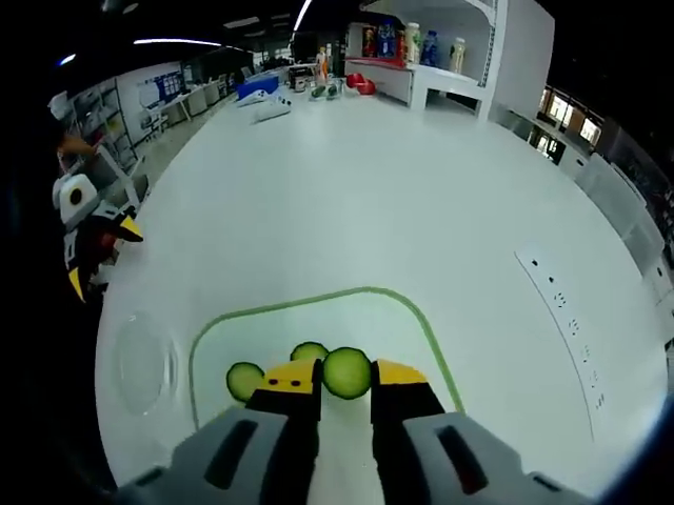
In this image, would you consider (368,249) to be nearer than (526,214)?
Yes

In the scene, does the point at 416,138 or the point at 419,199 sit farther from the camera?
the point at 416,138

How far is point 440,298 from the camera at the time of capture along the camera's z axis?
18.8 cm

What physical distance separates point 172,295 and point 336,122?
492 mm

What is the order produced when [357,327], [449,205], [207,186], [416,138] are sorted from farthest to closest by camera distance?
[416,138] → [207,186] → [449,205] → [357,327]

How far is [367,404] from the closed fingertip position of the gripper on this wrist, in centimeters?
5.0

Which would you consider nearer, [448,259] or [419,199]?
[448,259]

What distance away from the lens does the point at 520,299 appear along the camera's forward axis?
18.3cm

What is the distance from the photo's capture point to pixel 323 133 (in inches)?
16.71

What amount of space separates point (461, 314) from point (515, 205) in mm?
248

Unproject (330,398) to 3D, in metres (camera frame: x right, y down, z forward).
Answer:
(-0.013, 0.102, 0.131)

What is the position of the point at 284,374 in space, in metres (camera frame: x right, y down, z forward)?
(-0.029, 0.055, 0.088)

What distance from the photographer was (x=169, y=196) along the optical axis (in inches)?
11.74

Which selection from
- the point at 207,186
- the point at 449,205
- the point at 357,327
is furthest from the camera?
the point at 207,186

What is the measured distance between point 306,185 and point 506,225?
28.6 cm

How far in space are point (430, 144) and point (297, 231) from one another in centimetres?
34.9

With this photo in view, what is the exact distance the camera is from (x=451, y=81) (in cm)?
54.3

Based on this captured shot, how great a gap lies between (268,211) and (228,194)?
0.092 metres

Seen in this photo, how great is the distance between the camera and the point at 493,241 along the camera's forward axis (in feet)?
0.769

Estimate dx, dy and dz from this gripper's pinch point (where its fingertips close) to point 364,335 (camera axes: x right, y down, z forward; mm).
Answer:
(1, 8, 35)

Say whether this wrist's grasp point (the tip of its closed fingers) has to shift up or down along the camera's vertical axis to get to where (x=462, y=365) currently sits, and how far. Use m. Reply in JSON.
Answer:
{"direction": "down", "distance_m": 0.036}

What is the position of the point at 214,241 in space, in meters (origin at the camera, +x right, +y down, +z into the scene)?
(-0.160, -0.014, 0.228)

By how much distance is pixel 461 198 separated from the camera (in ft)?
0.939

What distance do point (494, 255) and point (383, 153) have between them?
25.4 cm

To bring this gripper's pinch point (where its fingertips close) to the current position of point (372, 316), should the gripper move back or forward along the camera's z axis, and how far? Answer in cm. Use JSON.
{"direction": "forward", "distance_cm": 4.5}

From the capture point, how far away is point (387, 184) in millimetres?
296

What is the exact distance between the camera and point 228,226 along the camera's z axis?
0.243m
